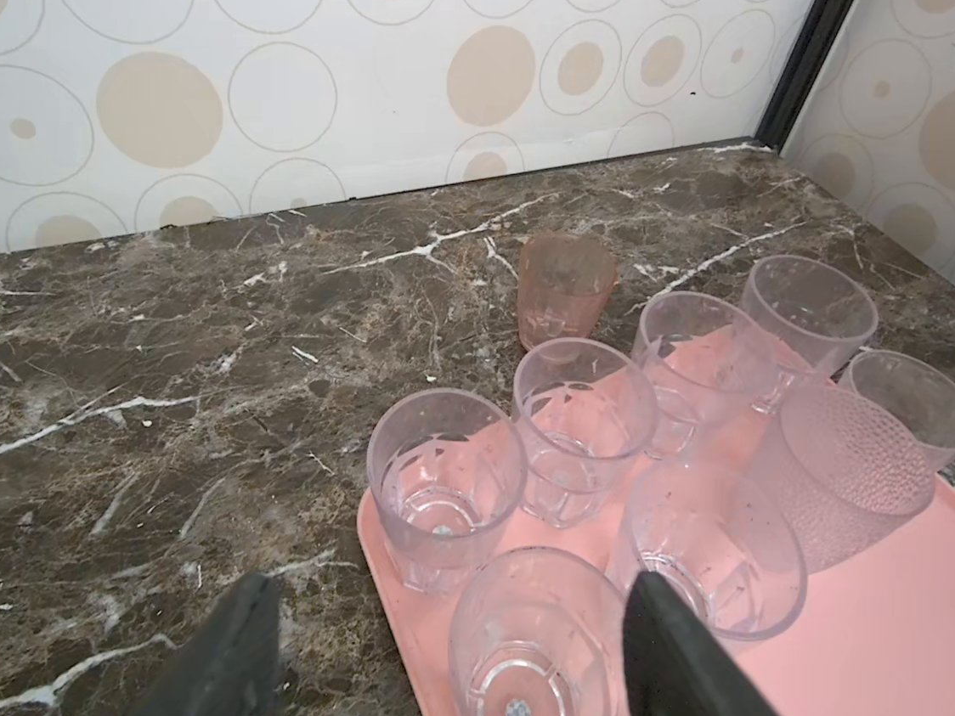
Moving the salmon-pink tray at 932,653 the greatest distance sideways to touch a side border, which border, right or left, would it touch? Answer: left
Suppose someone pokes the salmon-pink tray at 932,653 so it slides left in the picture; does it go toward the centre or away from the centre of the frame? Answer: toward the centre
